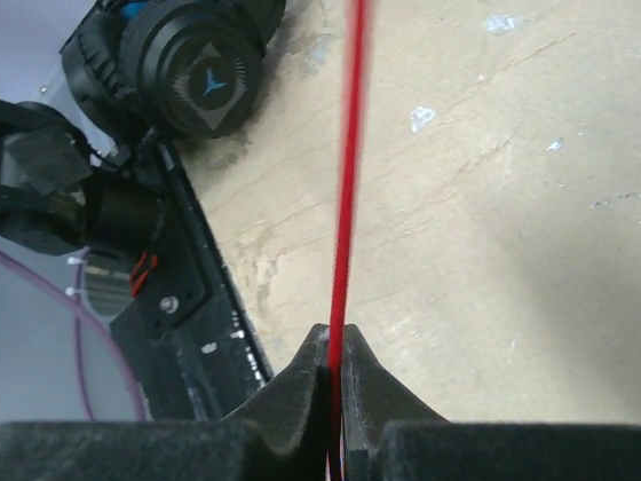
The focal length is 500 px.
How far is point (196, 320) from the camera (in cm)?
38.6
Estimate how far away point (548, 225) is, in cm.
26.3
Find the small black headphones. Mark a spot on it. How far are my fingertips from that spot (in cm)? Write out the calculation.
Where the fingertips would meet: pixel (334, 333), depth ≈ 15.0 cm
Small black headphones: pixel (160, 56), depth ≈ 32.0 cm
Forward = object depth - fingertip depth = 32.0 - 15.0 = 17.0 cm
Right of the fingertips ≈ -11.5 cm
Down from the fingertips ≈ -16.2 cm
Straight-line distance = √(forward² + right² + down²) = √(17.0² + (-11.5)² + (-16.2)²) = 26.1 cm
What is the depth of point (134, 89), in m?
0.333
